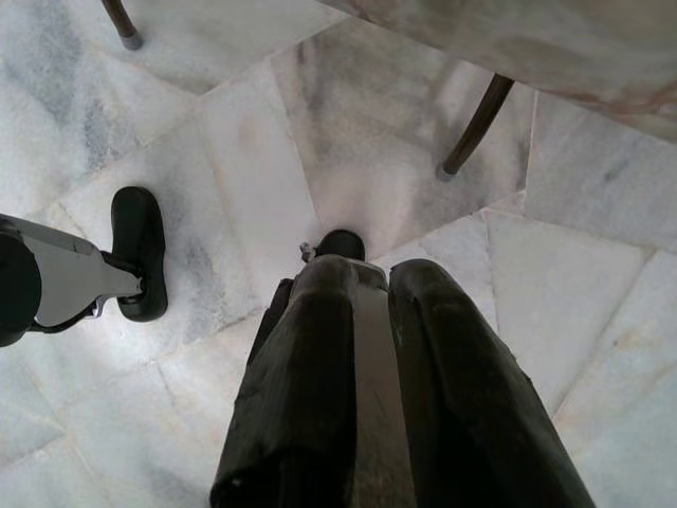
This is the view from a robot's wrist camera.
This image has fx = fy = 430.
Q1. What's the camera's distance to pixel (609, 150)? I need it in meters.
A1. 0.592 meters

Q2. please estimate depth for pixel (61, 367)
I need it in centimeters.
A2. 67.1 centimeters

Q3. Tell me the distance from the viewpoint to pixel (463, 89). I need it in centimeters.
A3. 58.7 centimeters

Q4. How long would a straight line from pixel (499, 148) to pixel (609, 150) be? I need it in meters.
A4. 0.155 meters

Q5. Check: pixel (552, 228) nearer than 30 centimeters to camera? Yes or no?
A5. no

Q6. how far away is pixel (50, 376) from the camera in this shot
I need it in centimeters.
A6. 67.4 centimeters

